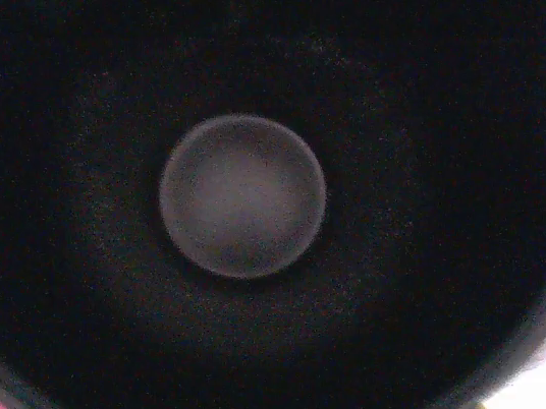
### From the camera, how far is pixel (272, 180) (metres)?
0.142

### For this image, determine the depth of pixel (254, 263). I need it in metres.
0.140

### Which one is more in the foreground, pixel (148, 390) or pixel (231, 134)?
pixel (148, 390)

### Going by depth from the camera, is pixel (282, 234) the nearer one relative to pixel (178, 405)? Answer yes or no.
No.

